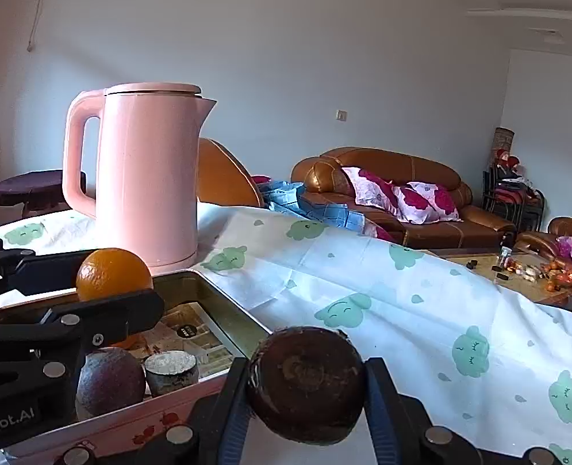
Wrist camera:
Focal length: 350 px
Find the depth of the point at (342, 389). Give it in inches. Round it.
4 inches
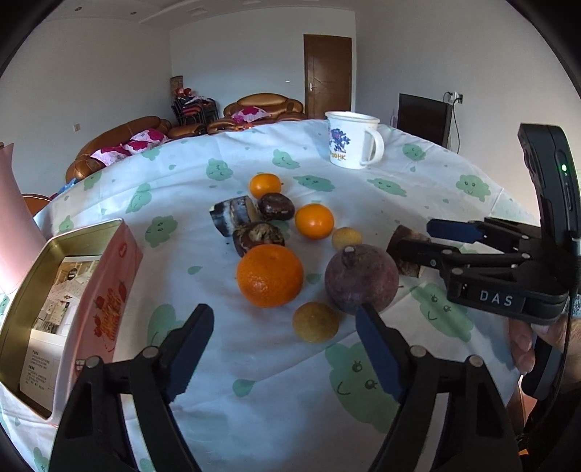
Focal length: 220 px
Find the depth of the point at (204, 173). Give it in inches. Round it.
14 inches
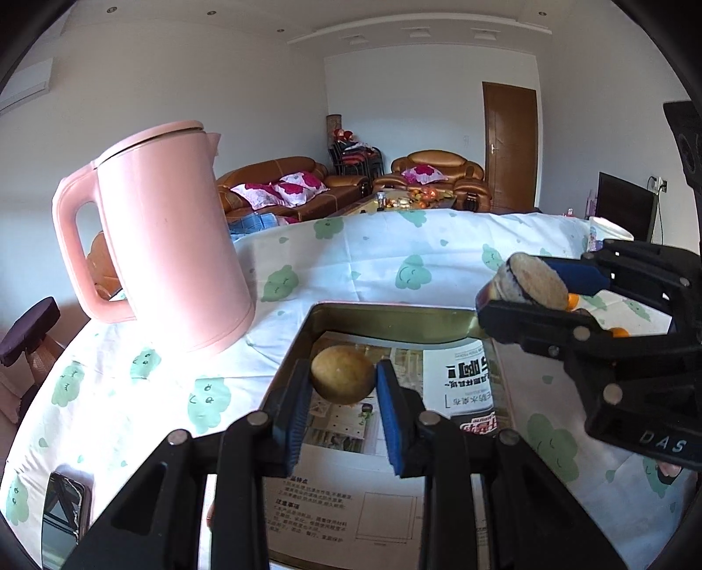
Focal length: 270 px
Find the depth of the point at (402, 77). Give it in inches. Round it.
120 inches
